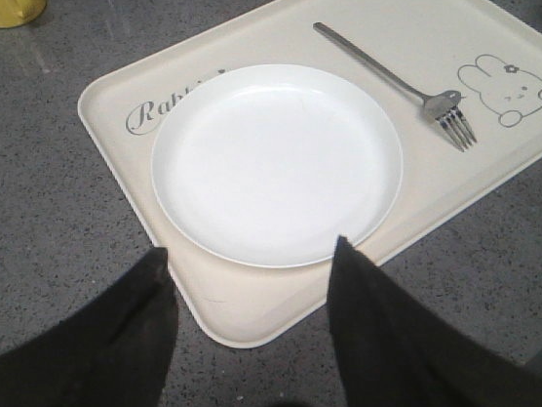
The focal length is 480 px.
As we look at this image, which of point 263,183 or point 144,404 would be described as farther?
point 263,183

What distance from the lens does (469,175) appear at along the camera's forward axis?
357 mm

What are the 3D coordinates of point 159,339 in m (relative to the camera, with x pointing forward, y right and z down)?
(0.102, -0.023, 0.028)

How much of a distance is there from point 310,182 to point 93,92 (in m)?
0.204

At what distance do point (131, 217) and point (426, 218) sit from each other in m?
0.210

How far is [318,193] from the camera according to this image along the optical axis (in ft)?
1.148

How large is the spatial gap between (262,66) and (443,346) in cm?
35.2

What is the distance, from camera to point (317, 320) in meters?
0.304

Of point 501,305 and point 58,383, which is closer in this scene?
point 58,383

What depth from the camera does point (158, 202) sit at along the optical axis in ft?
1.143

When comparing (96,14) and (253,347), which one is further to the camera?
(96,14)

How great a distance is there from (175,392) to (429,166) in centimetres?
23.4

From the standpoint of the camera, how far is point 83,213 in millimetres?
349

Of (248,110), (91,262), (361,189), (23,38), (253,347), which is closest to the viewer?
(253,347)

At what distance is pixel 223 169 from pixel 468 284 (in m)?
0.186

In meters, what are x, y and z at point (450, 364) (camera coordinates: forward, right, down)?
(0.074, 0.026, 0.024)

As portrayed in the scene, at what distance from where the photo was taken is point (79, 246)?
335 mm

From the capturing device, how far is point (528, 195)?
348mm

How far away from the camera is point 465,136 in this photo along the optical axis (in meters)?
0.374

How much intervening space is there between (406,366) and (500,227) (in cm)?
29.0

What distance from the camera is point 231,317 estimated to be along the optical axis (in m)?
0.306

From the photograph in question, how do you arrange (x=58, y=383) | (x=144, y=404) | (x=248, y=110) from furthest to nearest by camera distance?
(x=248, y=110) > (x=144, y=404) > (x=58, y=383)

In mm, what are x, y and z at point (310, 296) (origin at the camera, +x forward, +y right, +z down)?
(313, 25, 59)
